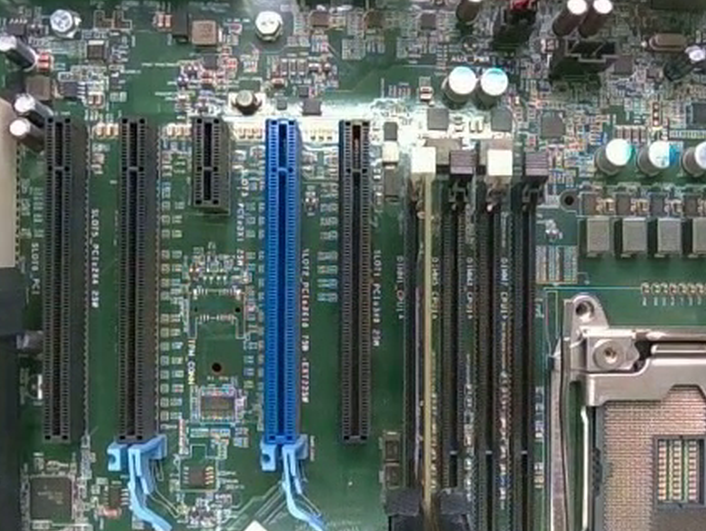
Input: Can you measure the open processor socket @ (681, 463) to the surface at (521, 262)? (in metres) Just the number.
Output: 0.076
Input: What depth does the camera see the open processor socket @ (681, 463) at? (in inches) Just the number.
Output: 7.3
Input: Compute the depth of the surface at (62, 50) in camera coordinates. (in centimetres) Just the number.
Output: 19.6
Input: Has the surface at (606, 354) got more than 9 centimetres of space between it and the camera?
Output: yes
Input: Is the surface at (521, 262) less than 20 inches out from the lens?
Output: yes
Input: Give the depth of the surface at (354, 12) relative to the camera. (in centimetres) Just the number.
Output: 19.6
